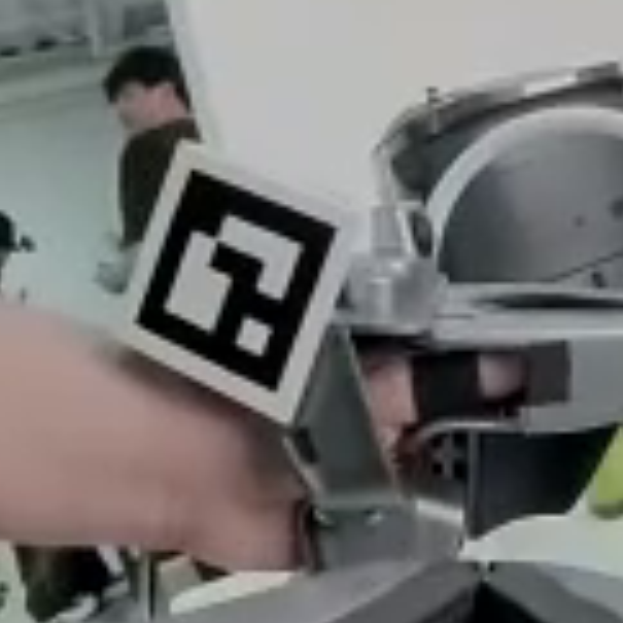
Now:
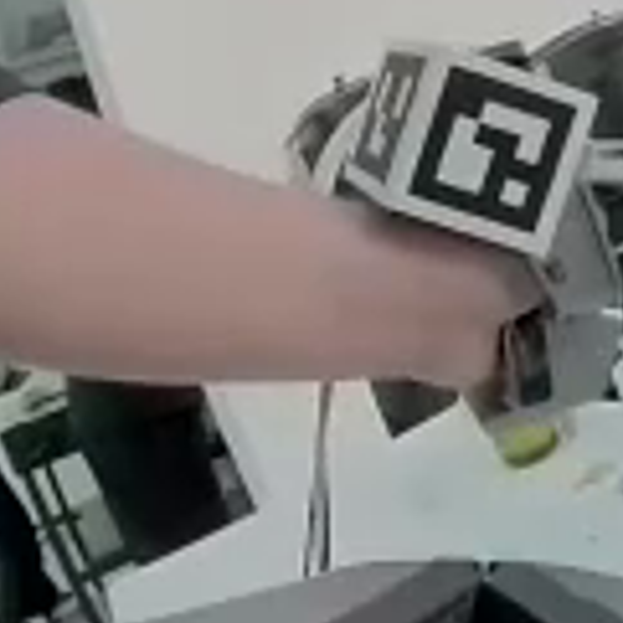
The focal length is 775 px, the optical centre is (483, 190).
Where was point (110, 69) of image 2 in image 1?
[204, 63]
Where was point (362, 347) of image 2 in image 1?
moved
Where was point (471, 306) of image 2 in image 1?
moved
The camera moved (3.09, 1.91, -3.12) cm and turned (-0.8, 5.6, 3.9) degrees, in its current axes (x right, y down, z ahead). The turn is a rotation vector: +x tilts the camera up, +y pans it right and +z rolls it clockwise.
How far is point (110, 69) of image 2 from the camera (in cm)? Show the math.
Same point in image 1: (204, 63)
Lens distortion: too large to triangulate
Depth: about 124.5 cm
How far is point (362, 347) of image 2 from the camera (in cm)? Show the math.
Same point in image 1: it moved, so can't triangulate
Depth: about 29.2 cm
